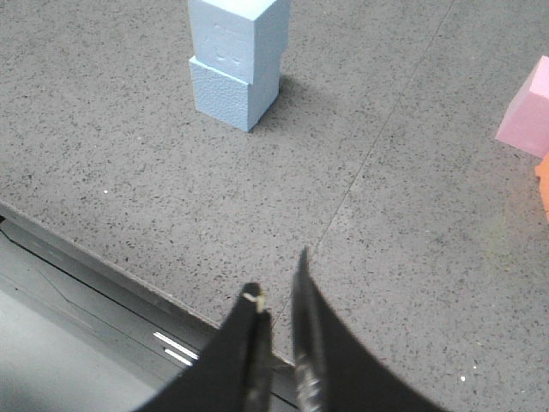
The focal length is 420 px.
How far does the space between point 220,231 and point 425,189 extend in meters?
0.184

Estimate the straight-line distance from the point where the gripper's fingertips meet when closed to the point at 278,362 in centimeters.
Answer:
19.4

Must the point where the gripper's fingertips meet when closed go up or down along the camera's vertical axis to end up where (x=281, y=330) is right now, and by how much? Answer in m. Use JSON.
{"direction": "down", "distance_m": 0.063}

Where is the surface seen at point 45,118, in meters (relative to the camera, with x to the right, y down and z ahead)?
(-0.212, -0.072, 0.400)

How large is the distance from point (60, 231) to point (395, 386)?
324 mm

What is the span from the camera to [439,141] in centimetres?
41.0

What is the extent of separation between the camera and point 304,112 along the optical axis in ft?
1.385

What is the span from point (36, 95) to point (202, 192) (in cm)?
20.2

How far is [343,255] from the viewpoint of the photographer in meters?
0.335

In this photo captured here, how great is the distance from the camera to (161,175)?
1.212 feet

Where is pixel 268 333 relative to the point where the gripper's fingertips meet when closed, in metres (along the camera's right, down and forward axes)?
(-0.004, 0.003, -0.010)

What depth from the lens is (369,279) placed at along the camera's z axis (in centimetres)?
32.4

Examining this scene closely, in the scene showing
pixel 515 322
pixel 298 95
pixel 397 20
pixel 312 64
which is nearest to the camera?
pixel 515 322

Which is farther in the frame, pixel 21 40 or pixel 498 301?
pixel 21 40

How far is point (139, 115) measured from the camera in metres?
0.408

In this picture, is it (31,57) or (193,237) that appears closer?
(193,237)

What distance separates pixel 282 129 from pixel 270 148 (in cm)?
2.7

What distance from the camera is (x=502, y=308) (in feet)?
1.039

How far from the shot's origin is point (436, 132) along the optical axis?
416 millimetres

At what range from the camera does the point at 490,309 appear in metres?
0.316

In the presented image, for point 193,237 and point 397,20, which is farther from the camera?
point 397,20

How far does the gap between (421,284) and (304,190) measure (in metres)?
0.121

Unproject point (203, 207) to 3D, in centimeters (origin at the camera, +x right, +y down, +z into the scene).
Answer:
(-5.7, 0.9, 35.3)

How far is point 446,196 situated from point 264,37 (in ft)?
0.676

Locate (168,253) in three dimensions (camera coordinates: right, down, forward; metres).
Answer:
(-0.080, 0.045, 0.328)

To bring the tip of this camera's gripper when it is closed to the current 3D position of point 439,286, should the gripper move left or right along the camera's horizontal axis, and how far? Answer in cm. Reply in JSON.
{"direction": "right", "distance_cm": 12.5}

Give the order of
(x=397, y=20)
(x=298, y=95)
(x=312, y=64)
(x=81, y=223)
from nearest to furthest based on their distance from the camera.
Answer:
(x=81, y=223) → (x=298, y=95) → (x=312, y=64) → (x=397, y=20)
